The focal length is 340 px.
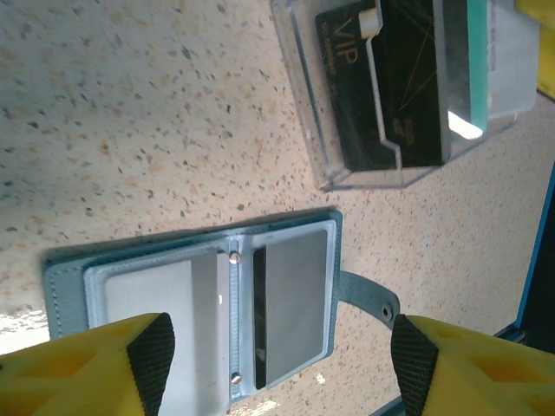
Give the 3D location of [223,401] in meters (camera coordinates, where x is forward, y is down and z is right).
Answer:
(0.175, 0.101, -0.028)

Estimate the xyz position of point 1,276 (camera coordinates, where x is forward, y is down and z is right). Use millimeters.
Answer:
(116, 24, -96)

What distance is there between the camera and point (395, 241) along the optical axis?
0.27 m

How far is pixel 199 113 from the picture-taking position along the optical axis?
149 mm

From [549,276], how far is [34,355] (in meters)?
0.71

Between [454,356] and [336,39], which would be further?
[336,39]

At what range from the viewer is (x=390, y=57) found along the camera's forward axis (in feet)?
0.52

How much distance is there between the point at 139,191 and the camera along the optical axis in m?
0.14

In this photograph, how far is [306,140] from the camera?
0.625ft

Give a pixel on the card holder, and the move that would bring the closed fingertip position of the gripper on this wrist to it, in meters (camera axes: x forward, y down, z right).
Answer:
(200,295), offset (0.062, 0.006, -0.036)

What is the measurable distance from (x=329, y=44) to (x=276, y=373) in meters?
0.18

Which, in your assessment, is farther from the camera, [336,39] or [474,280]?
[474,280]

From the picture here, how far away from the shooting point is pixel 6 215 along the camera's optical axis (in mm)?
114

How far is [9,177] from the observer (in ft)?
0.37

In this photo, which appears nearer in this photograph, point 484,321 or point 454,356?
point 454,356

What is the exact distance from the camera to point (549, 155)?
0.48m

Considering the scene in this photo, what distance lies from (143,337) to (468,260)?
0.38 m

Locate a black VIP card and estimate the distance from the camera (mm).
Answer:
(382,95), 167 mm
